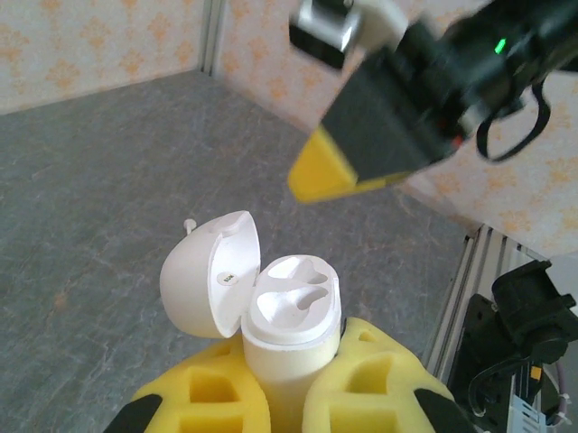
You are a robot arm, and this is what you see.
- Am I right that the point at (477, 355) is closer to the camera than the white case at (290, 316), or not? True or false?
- false
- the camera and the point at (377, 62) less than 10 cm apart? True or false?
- false
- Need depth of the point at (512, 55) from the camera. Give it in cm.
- 18.7 cm
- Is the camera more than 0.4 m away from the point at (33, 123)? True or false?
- true
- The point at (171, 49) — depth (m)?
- 0.773 m
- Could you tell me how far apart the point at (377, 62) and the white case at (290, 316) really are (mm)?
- 144 mm
